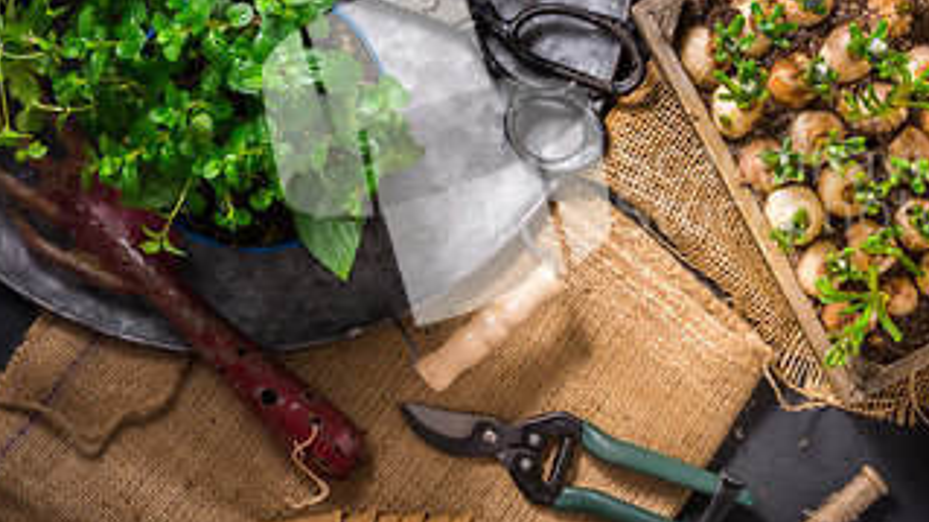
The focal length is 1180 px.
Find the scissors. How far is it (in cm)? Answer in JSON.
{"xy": [473, 18], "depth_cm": 63.3}
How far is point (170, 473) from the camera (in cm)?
66.9
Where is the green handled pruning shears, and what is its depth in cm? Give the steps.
Pixel: (583, 500)
Opposite edges: (400, 409), (752, 505)
Size in pixels = sqrt((752 - 400)^2 + (505 - 409)^2) = 365 px
True size ≈ 20.4 cm
Depth = focal length * true size / size in pixels = 1180 * 20.4 / 365 = 66.0 cm
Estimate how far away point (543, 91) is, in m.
0.640
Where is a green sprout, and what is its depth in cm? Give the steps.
Pixel: (854, 310)
Opposite edges: (846, 363), (851, 249)
Size in pixels = sqrt((851 - 846)^2 + (363 - 249)^2) = 114 px
True size ≈ 5.9 cm
Depth = focal length * true size / size in pixels = 1180 * 5.9 / 114 = 61.1 cm
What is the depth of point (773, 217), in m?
0.639
